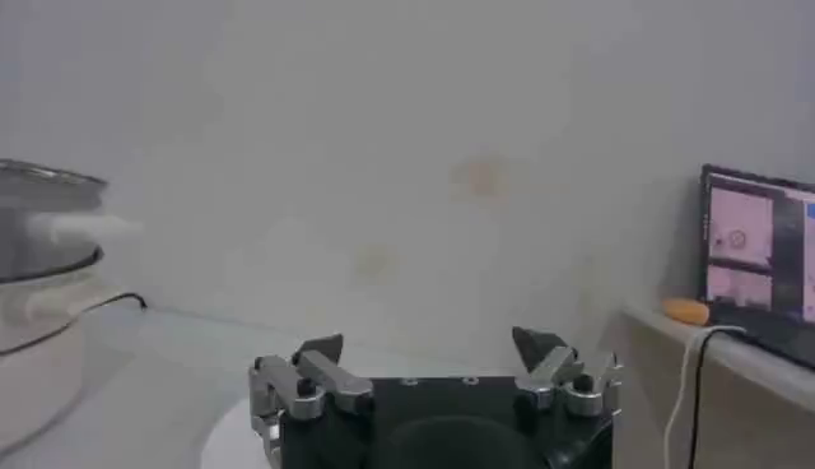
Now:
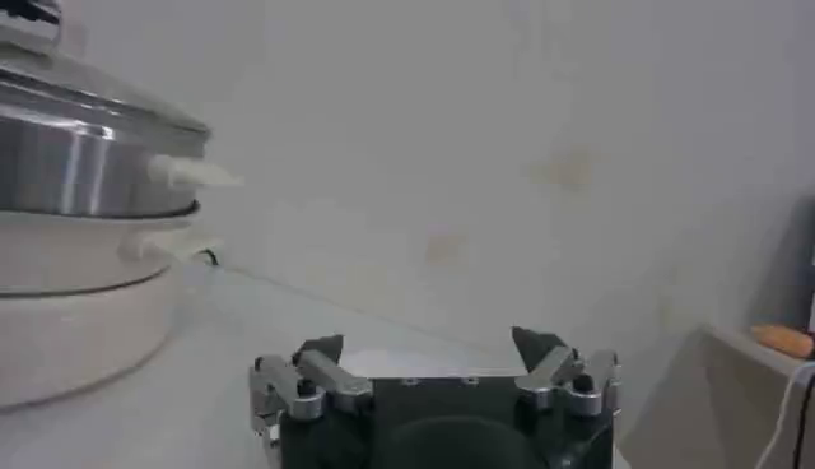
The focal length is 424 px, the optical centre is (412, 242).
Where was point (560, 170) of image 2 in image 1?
[473, 176]
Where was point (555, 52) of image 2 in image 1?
[454, 66]
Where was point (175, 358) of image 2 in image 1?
[93, 412]
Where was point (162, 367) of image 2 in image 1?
[78, 424]
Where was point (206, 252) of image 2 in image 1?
[129, 296]
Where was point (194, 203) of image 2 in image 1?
[96, 253]
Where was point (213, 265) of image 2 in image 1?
[141, 307]
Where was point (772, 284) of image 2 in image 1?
[674, 261]
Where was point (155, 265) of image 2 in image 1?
[53, 323]
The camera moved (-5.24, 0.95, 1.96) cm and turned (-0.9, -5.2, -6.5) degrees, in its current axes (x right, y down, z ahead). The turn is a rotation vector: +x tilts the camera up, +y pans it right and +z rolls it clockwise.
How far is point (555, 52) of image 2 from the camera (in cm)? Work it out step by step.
Same point in image 1: (454, 66)
Lens distortion: small
Corrected for the turn = (454, 66) rotated by (0.9, 5.2, 6.5) degrees = (514, 64)
Shift in x = 514 - 555 = -41 px
Pixels from centre = 514 - 412 = 102 px
Depth = (focal length * move right - pixels from centre * move ahead) / shift = (424 * (-5.24) - 102 * 1.96) / (-41) = (-2221.76 - 199.92) / (-41) = -2421.68 / (-41) = 59.1 cm
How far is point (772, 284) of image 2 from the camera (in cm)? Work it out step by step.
Same point in image 1: (674, 261)
Lens distortion: small
Corrected for the turn = (674, 261) rotated by (0.9, 5.2, 6.5) degrees = (726, 289)
Shift in x = 726 - 772 = -46 px
Pixels from centre = 726 - 412 = 314 px
Depth = (focal length * move right - pixels from centre * move ahead) / shift = (424 * (-5.24) - 314 * 1.96) / (-46) = (-2221.76 - 615.44) / (-46) = -2837.2 / (-46) = 61.7 cm
